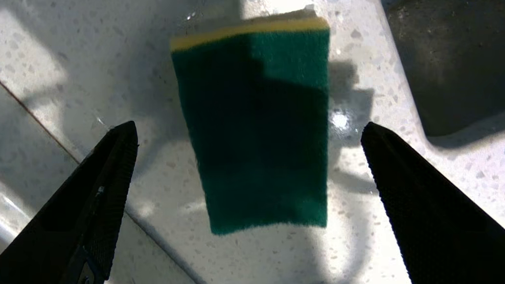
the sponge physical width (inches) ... 2
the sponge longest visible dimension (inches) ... 4
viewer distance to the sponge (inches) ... 5
